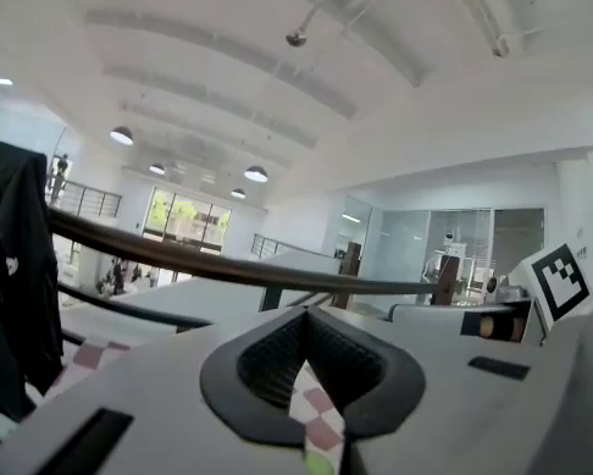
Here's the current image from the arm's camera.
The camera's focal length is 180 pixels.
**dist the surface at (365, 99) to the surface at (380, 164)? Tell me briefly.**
Around 135 cm.

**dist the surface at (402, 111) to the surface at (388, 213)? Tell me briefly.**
Around 261 cm.

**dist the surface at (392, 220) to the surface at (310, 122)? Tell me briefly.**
Around 295 cm.

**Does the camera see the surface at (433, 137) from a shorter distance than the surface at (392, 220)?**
Yes.

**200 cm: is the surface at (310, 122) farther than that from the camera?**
Yes.

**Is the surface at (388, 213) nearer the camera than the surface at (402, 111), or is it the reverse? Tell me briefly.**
The closer one is the surface at (402, 111).

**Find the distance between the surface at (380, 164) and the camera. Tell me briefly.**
About 228 cm from the camera.

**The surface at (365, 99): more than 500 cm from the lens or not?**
No.

